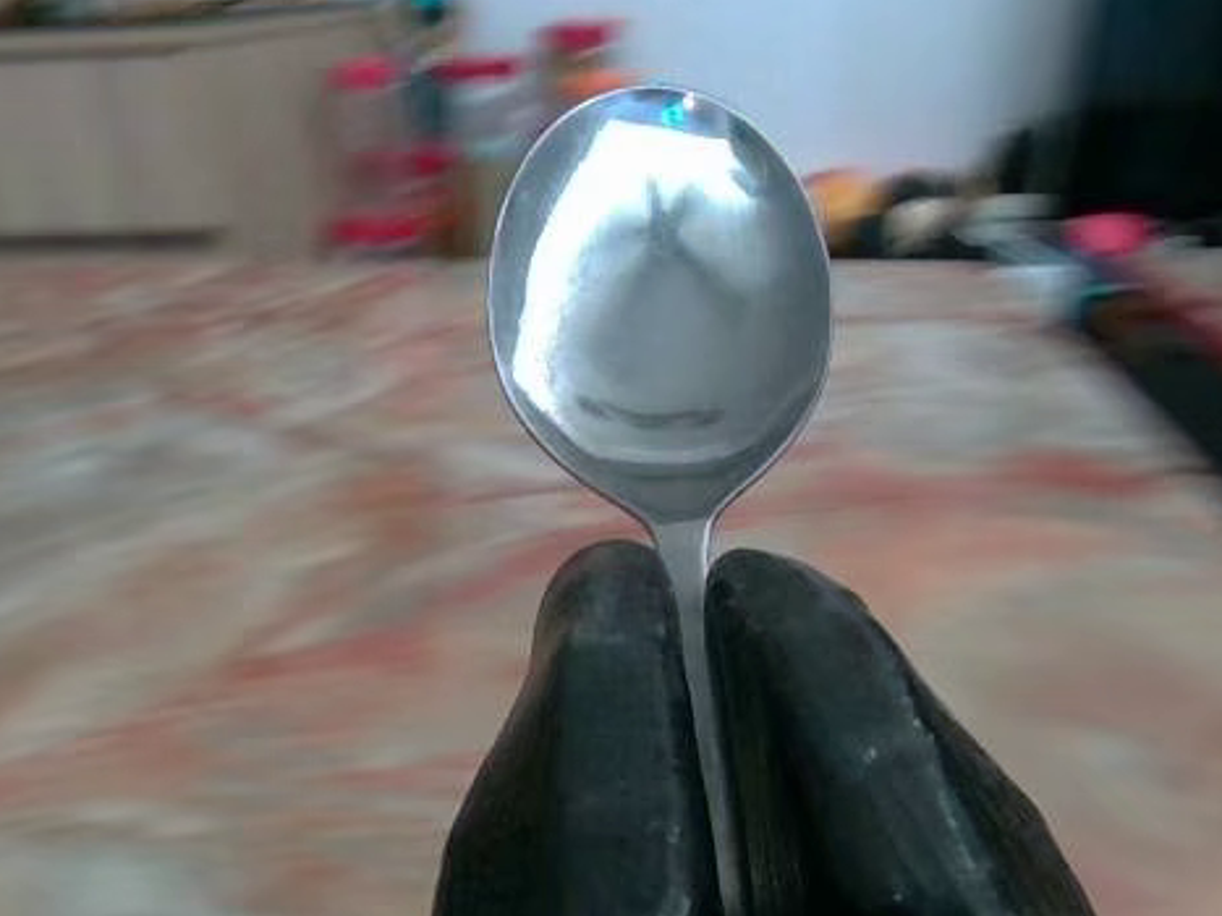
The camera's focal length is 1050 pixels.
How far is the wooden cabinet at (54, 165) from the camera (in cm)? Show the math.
Physical size ~ 16.0 cm
Opposite edges: (54, 32), (54, 242)
Size in the image = 242 - 32 = 210 px
Distance from the camera = focal length * physical size / size in the image = 1050 * 16.0 / 210 = 80.0 cm
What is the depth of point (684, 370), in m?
0.121
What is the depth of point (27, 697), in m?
0.309
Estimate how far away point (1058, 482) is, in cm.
41.1
